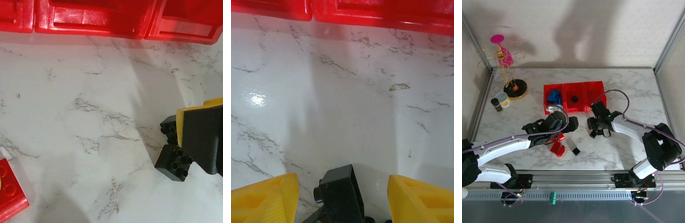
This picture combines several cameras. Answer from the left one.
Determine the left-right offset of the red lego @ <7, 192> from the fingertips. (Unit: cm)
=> Left 8.4cm
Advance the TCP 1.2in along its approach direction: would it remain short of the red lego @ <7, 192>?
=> Yep
